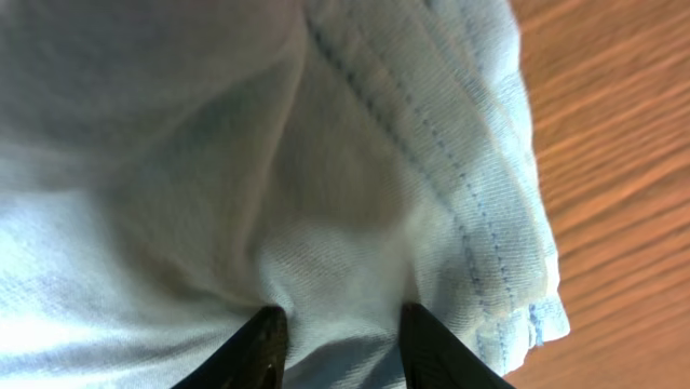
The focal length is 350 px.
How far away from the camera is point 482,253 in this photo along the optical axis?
0.288 feet

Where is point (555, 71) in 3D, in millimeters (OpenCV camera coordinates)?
(44, -26, 73)

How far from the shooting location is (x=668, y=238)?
0.108m

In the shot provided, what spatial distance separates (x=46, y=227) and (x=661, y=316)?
0.627 ft

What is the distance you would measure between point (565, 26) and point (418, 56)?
30 mm

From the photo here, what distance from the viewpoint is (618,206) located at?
0.097 m

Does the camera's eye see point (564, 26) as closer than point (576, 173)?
Yes

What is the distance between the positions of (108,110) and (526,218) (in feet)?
0.296

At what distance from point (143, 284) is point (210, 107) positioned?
0.043 m

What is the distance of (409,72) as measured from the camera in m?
0.067

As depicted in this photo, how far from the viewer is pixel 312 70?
65 millimetres

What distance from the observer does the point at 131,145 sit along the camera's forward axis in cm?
6.3

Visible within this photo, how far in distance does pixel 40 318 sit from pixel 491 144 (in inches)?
4.11

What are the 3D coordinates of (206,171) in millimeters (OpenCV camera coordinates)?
(-27, -5, 69)

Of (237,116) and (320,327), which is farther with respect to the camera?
(320,327)

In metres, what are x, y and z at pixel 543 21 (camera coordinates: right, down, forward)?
(0.038, -0.033, 0.067)

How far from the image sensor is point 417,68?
0.219 ft

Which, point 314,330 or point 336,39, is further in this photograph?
point 314,330

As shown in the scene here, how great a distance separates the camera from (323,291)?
0.085 metres

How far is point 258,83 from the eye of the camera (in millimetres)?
63
